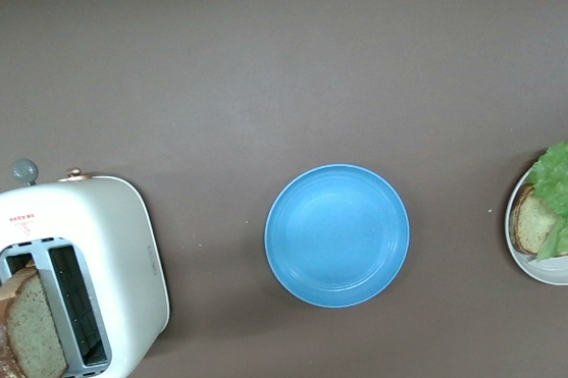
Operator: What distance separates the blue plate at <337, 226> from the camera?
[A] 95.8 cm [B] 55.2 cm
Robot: [B] 55.2 cm
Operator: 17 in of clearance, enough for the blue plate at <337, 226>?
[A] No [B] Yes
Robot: [B] Yes
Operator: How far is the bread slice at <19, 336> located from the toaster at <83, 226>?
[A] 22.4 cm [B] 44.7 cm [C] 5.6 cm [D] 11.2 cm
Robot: [D] 11.2 cm
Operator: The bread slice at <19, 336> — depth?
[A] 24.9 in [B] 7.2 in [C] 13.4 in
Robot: [C] 13.4 in
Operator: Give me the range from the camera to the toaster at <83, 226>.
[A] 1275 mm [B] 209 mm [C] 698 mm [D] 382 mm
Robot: [D] 382 mm
